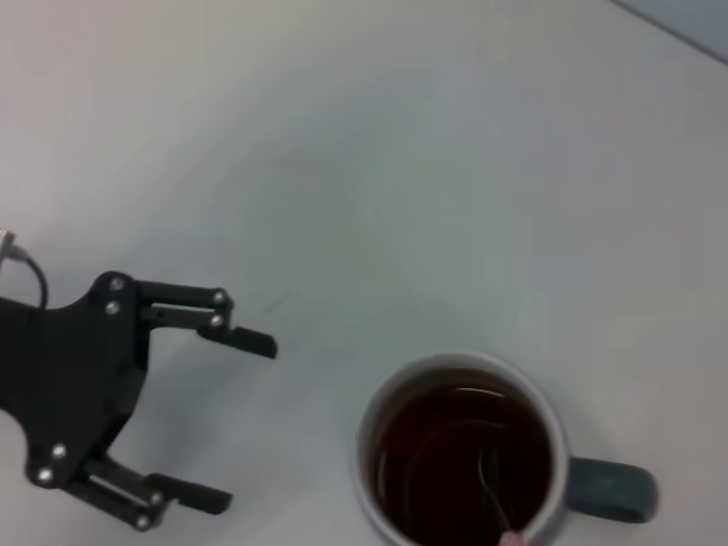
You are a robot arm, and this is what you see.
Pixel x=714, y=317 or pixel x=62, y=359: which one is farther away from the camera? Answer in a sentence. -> In terms of distance to the camera, between pixel x=714, y=317 and pixel x=62, y=359 the larger belongs to pixel x=714, y=317.
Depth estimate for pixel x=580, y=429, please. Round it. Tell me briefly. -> Pixel x=580, y=429 lies at roughly 0.34 m from the camera.
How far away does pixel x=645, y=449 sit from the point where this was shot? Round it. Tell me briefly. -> The camera sees pixel x=645, y=449 at a depth of 0.34 m.
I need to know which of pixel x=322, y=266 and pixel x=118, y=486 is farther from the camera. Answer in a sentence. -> Out of pixel x=322, y=266 and pixel x=118, y=486, the one further from the camera is pixel x=322, y=266.
